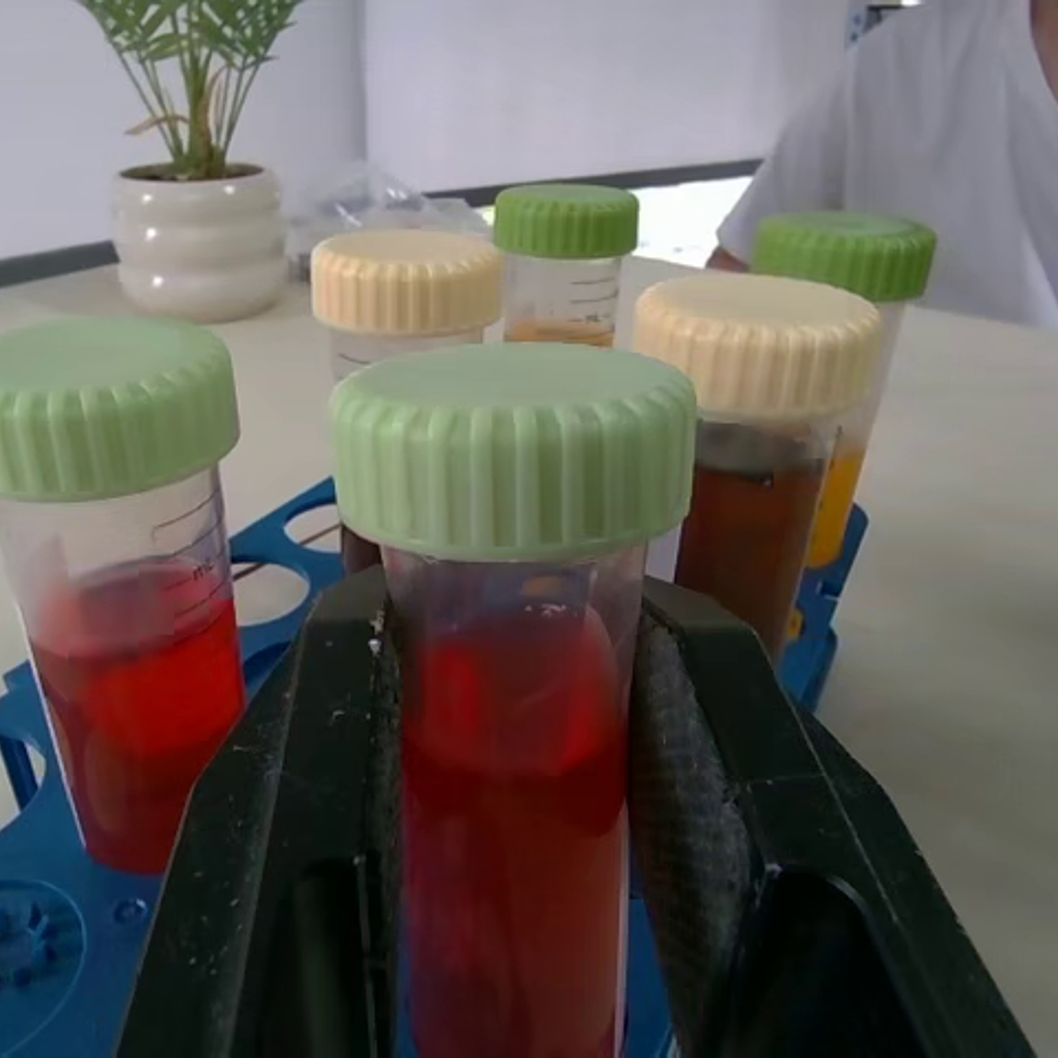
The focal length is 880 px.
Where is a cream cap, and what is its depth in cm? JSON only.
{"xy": [770, 347], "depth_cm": 11.3}
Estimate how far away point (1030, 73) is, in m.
0.658
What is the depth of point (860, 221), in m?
0.175
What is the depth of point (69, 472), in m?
0.092
